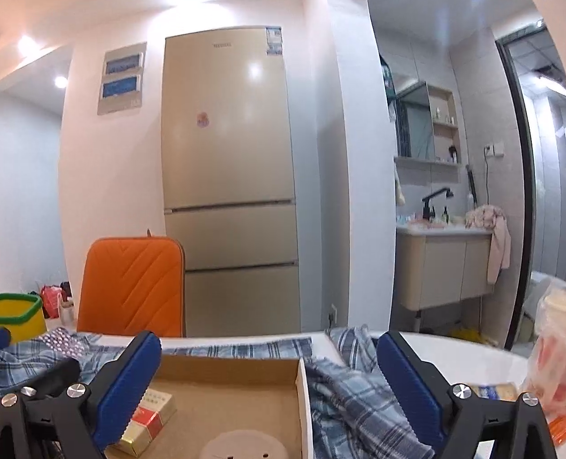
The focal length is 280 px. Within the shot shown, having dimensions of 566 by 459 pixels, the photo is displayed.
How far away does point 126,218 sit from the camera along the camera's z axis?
4.793 ft

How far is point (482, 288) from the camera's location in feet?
4.44

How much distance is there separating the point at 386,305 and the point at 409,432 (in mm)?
1174

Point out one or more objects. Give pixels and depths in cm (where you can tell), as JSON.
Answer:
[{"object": "round beige cushion", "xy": [245, 458], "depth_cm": 17.4}, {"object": "shallow cardboard box", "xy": [301, 405]}, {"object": "plaid cloth", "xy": [359, 427], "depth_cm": 19.8}]

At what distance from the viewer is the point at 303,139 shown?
1.59m

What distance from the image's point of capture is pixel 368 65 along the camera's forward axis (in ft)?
3.77

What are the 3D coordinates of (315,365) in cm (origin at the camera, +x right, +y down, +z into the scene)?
(4.1, 16.6, 30.9)

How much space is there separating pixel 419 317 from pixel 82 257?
2.27 metres

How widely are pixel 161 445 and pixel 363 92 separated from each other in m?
1.40

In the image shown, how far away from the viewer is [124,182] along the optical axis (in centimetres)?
144.2

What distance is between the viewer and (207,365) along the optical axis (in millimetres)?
306

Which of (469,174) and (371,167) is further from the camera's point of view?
(469,174)

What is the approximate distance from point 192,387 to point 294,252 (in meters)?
0.82

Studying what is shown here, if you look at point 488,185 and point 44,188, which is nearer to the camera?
point 488,185

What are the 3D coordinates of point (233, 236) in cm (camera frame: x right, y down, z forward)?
(-19.0, 2.7, 105.7)

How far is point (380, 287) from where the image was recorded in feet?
4.08

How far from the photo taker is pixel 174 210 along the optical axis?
1.02m

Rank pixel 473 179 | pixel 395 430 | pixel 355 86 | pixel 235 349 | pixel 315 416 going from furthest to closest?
pixel 473 179, pixel 355 86, pixel 235 349, pixel 315 416, pixel 395 430
